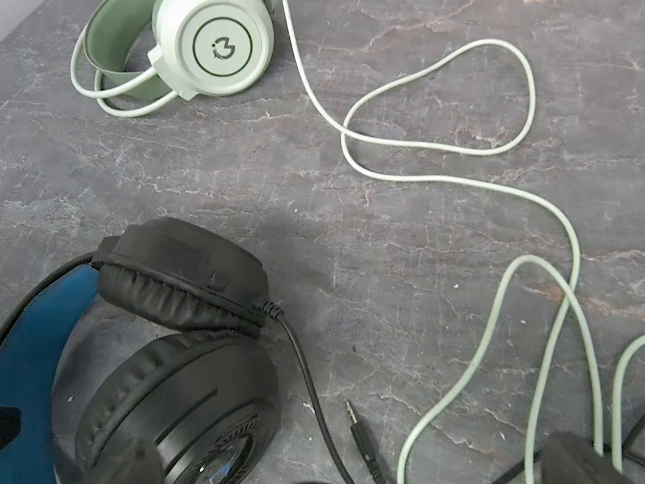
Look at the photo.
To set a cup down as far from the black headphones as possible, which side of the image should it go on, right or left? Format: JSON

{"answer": "right"}

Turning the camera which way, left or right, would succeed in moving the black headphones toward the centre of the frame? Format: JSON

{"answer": "left"}

